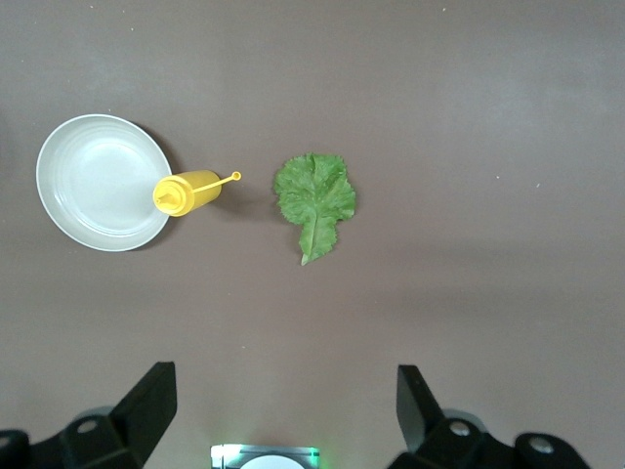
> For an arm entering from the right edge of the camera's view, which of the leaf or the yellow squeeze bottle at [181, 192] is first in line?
the leaf
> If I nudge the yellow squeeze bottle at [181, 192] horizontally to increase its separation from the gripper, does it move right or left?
left
